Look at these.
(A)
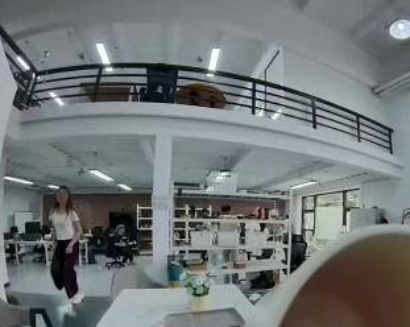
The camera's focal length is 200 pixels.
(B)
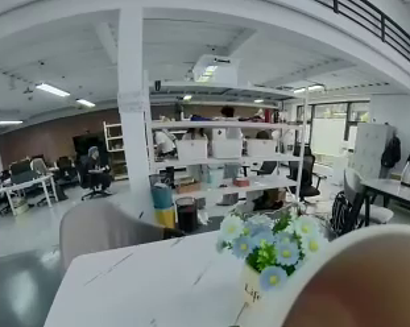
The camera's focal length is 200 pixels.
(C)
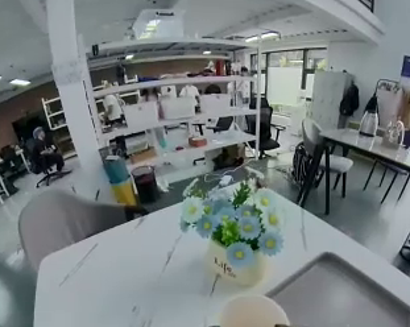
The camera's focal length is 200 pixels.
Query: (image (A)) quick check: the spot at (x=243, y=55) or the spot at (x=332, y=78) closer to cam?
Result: The spot at (x=332, y=78).
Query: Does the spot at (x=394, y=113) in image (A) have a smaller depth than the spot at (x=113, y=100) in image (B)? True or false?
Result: True.
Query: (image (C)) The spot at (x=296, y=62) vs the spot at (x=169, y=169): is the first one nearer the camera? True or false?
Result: False.
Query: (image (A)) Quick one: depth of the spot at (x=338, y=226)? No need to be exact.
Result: 5.2 meters.
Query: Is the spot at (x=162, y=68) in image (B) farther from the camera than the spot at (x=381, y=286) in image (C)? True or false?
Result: True.
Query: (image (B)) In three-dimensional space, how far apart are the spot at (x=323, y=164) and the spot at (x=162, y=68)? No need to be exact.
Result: 5.2 meters.
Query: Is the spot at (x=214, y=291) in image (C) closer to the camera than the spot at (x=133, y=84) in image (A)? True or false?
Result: True.
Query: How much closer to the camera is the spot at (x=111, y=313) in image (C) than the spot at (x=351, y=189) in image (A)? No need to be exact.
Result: 4.8 meters.
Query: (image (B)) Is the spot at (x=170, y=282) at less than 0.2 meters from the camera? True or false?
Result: False.
